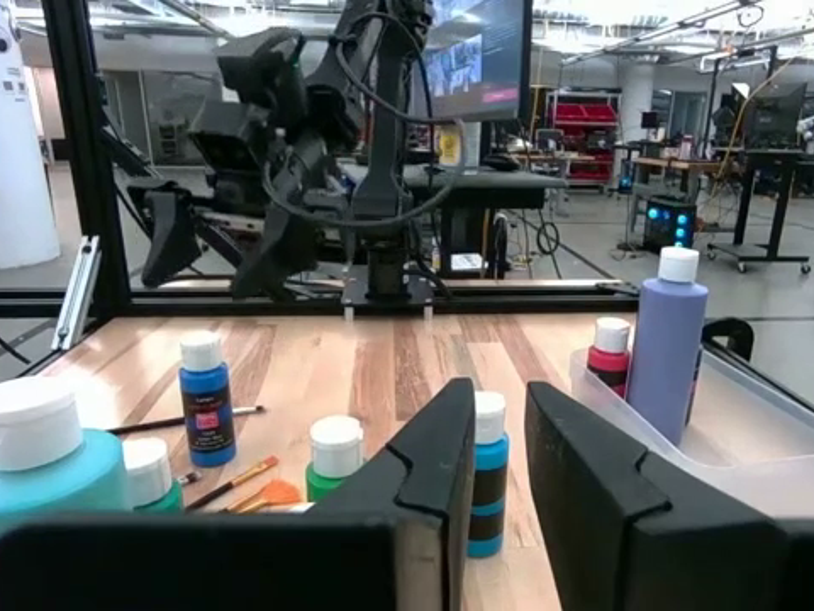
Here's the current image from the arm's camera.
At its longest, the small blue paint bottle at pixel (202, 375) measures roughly 10.4 cm.
